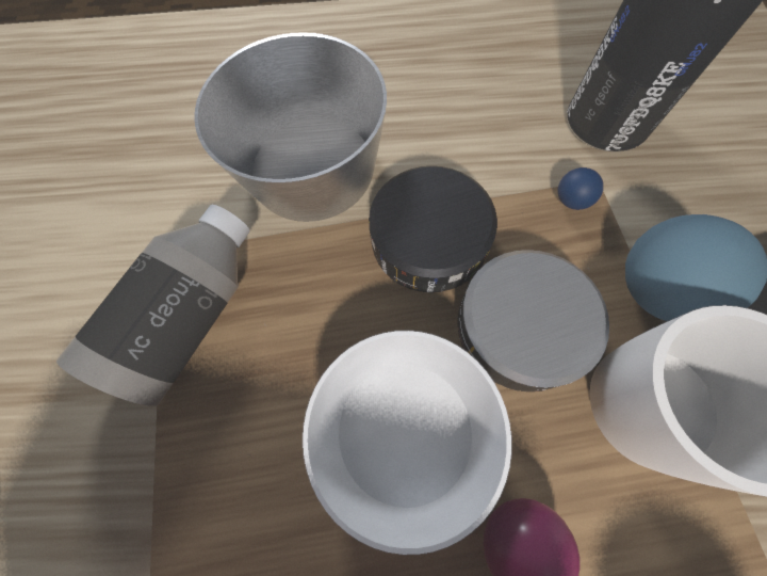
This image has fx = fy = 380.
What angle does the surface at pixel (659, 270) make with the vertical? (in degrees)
27 deg
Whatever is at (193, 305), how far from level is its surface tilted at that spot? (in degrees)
59 deg
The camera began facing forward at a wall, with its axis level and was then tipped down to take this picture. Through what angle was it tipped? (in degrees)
69 deg
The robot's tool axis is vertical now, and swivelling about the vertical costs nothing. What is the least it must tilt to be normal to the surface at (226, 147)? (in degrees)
79 deg
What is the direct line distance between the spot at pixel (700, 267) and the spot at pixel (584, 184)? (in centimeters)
9.0 cm
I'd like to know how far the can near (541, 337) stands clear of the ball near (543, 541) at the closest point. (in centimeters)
5.8 cm
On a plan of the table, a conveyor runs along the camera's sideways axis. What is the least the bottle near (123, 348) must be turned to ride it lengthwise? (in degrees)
63 deg
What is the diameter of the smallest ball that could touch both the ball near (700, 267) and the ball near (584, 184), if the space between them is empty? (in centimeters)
3.9 cm
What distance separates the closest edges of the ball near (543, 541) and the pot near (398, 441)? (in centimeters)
1.3 cm
